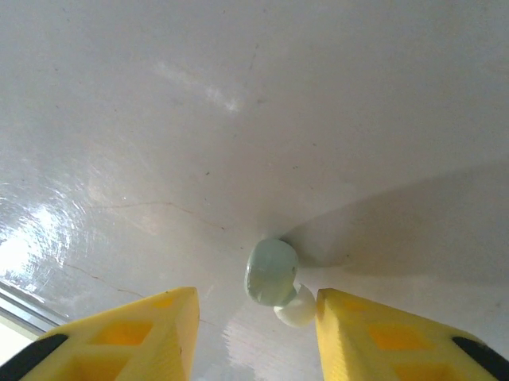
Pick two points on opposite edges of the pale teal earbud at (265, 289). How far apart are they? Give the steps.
Real size ≈ 1.3 cm
Endpoints: (249, 296), (294, 278)
Apparent size = √((294 − 249)² + (296 − 278)²) = 48 px
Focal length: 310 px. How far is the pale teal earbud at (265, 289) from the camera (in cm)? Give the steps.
Distance from the camera = focal length × real size / apparent size = 310 × 1.3 / 48 = 8.4 cm
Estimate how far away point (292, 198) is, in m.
0.08
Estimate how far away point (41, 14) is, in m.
0.07
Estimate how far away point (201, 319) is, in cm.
13.5
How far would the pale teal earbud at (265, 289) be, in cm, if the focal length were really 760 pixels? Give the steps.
Distance from the camera = focal length × real size / apparent size = 760 × 1.3 / 48 = 20.6 cm
